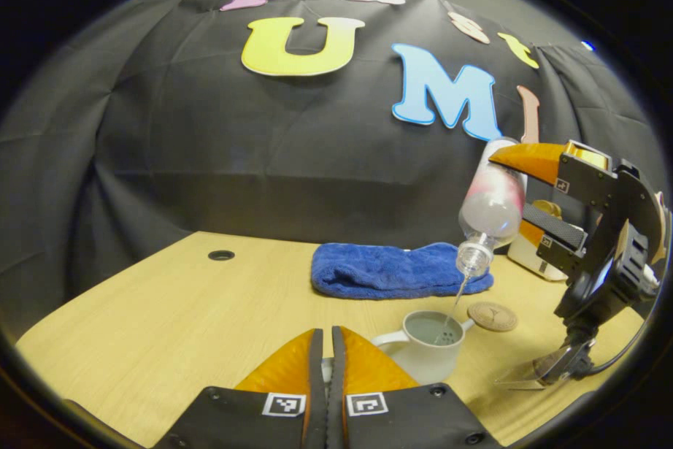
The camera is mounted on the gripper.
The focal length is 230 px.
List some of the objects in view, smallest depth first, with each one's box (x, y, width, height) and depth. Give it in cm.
1. white mug: [372, 310, 102, 75]; 15.9 cm
2. round wooden coaster: [467, 302, 51, 29]; 28.3 cm
3. blue towel: [312, 242, 181, 57]; 36.7 cm
4. blue letter M: [391, 44, 110, 96]; 49.6 cm

